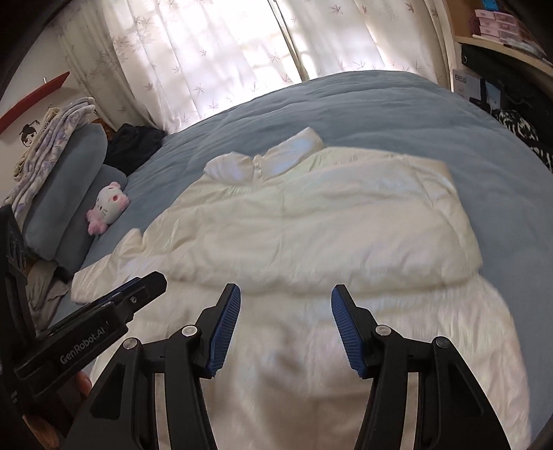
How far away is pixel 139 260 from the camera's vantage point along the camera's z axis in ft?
1.288

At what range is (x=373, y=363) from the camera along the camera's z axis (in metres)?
0.061

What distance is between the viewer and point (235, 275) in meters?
0.286

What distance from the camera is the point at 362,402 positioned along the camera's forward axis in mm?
136

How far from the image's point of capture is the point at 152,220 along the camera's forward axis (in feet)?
1.845

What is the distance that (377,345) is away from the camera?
0.224 ft

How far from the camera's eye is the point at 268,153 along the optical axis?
0.460 metres

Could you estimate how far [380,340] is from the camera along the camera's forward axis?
68 millimetres

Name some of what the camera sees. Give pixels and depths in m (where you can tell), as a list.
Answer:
- plush cat (106, 205): 0.717 m
- jacket (311, 221)
